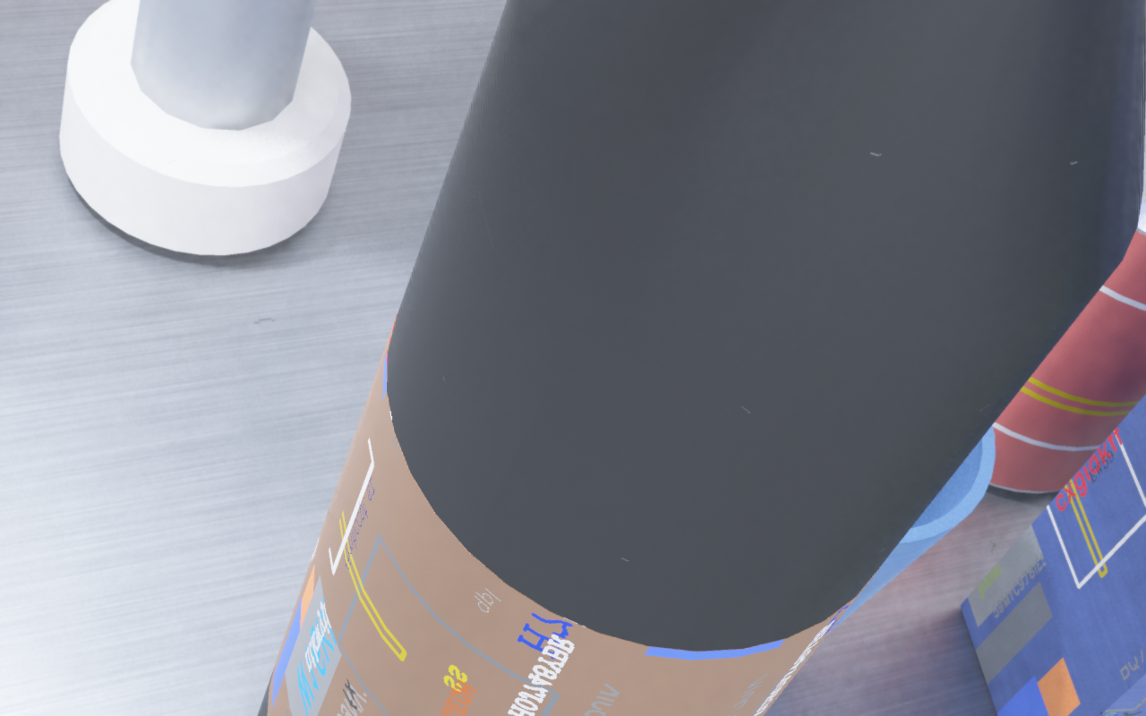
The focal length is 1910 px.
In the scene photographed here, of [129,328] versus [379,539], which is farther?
[129,328]

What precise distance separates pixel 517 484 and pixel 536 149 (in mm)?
54

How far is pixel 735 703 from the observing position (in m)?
0.31

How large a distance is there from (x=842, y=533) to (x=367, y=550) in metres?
0.09

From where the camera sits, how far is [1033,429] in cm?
50.7

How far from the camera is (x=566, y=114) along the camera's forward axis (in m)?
0.23

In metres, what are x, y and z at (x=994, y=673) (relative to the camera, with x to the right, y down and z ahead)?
(0.107, 0.080, 0.487)

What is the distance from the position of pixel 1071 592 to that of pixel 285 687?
0.20 metres

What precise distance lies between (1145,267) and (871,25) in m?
0.27

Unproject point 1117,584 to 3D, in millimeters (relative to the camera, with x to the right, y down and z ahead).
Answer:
(125, 52, 439)

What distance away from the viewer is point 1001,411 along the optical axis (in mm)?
260

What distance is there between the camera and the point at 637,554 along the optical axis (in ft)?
0.87

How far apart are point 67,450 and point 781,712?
18.3 centimetres

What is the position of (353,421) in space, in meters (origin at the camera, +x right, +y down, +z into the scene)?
(-0.056, 0.016, 0.484)

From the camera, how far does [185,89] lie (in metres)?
0.47

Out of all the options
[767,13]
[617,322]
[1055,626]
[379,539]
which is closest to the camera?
[767,13]

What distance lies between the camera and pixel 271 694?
38.3 centimetres

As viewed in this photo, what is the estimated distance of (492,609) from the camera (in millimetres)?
288

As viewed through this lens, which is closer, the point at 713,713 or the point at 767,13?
the point at 767,13

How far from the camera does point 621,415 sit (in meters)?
0.25

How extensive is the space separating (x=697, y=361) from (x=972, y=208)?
3.8 cm

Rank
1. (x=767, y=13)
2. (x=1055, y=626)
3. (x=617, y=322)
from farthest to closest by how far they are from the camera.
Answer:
(x=1055, y=626)
(x=617, y=322)
(x=767, y=13)

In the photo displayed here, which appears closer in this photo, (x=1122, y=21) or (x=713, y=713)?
(x=1122, y=21)
